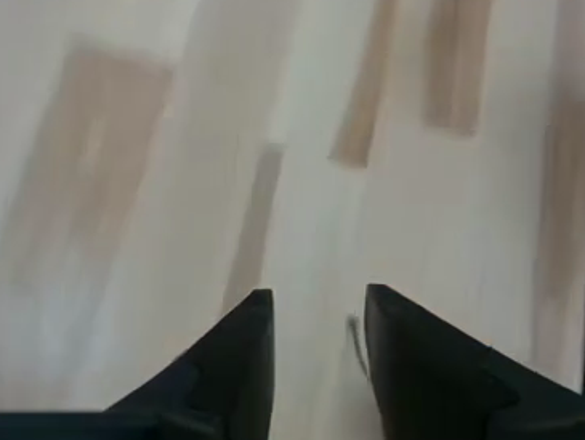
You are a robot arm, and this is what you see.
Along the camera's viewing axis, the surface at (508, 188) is 8.8 in out.
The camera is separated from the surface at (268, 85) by 8.7 in.
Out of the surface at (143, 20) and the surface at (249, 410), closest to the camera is the surface at (249, 410).
